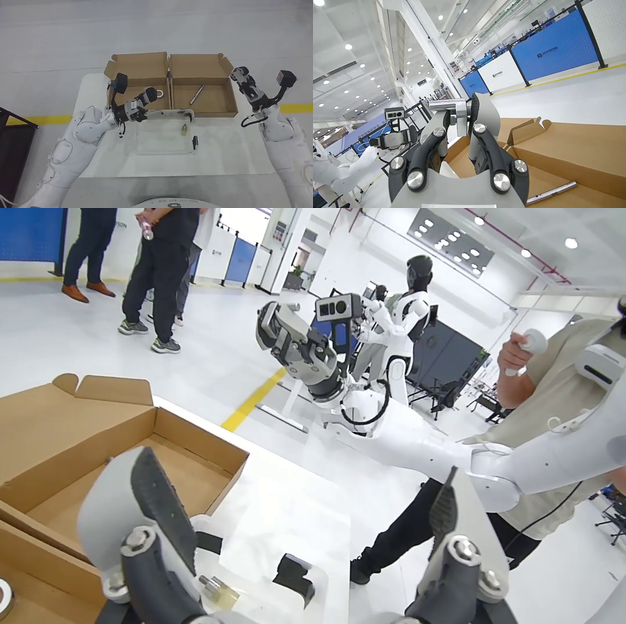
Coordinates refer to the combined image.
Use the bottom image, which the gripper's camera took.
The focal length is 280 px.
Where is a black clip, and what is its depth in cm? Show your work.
Position in the image: (296, 579)
Edge pixels: (278, 563), (315, 590)
Apparent size = √((315 - 278)² + (590 - 563)²) = 46 px
Physical size ≈ 6.4 cm
Distance from the camera = focal length · physical size / apparent size = 280 · 6.4 / 46 = 39.0 cm
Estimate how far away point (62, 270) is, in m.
2.52
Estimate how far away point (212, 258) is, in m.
4.43
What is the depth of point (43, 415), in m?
0.47
